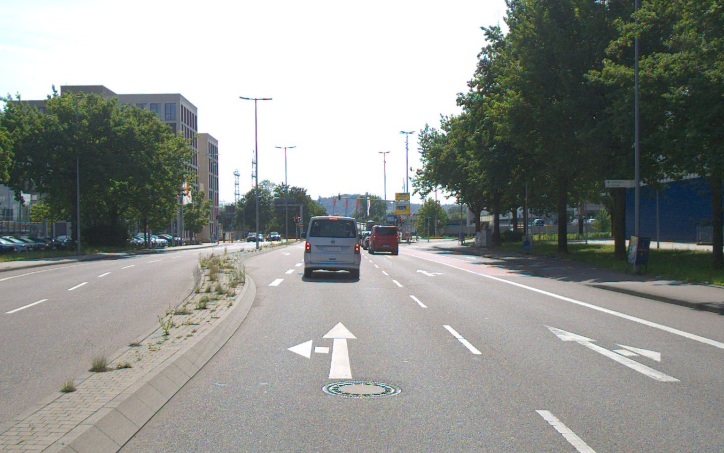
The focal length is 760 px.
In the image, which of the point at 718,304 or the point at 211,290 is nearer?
the point at 718,304

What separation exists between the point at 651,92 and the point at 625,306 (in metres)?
14.6

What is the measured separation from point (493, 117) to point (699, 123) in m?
14.3

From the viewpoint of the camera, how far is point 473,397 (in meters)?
7.16

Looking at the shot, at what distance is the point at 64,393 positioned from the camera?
7.10m

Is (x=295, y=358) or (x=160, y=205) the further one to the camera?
(x=160, y=205)

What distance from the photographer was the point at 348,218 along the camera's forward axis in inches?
952

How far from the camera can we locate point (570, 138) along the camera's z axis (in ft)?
117

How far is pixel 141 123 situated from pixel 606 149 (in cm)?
3634

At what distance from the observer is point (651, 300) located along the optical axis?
1744 centimetres

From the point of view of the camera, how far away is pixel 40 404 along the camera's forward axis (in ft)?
22.1

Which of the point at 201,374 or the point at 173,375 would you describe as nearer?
the point at 173,375

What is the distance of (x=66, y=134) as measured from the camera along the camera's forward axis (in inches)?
1962

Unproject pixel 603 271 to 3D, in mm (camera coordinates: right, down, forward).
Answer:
(8811, 1569, 27779)

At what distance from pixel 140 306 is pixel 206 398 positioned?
30.4 ft

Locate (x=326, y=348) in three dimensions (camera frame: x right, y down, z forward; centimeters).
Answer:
(-46, 151, 981)

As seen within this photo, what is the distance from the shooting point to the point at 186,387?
736 cm

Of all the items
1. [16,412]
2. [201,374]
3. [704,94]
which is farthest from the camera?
[704,94]

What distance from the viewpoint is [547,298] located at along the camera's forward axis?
1799 cm

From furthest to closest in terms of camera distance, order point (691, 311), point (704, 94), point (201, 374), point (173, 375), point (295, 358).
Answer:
point (704, 94) → point (691, 311) → point (295, 358) → point (201, 374) → point (173, 375)

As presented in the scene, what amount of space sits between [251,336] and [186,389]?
366 cm

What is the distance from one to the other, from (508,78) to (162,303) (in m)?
26.6

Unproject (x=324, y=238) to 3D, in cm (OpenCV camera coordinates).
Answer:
(-119, 35, 2399)
